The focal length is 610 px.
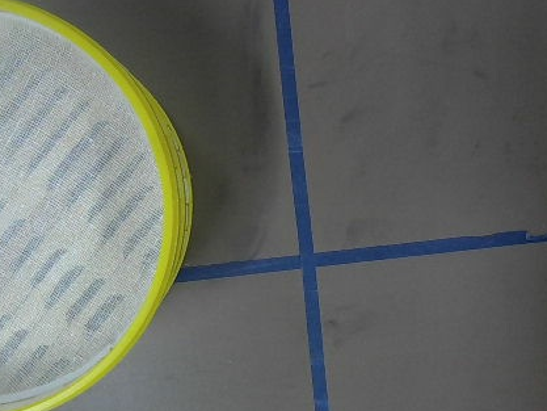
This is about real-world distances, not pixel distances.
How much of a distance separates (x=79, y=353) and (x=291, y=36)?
244 mm

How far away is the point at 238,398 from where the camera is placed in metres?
0.426

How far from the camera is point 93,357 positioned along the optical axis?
0.320 metres

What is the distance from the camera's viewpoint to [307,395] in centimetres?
42.8

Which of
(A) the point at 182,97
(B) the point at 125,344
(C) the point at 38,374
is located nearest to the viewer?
(B) the point at 125,344

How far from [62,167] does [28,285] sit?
0.068m

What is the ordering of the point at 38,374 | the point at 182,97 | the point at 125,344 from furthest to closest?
the point at 182,97, the point at 38,374, the point at 125,344

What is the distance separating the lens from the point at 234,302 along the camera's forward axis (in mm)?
422

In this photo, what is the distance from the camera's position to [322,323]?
0.425 metres

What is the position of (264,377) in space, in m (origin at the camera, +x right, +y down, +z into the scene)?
(-0.007, 0.122, 0.426)

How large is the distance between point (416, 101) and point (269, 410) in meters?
0.238

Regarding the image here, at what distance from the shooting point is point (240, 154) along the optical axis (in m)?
0.416

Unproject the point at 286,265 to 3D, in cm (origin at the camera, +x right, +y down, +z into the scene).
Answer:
(0.9, 4.2, 42.2)

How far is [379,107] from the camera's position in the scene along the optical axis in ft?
1.372

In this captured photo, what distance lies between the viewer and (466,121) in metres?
0.421

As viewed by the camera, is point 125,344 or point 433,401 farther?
point 433,401

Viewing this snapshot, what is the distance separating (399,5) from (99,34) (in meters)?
0.201

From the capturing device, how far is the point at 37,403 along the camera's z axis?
299mm

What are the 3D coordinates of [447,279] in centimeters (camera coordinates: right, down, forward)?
(12.2, 5.2, 42.7)

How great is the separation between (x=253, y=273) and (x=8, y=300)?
0.163 m

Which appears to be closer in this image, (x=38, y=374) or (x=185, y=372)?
(x=38, y=374)

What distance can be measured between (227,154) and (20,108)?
14.1 centimetres

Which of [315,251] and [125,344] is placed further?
[315,251]
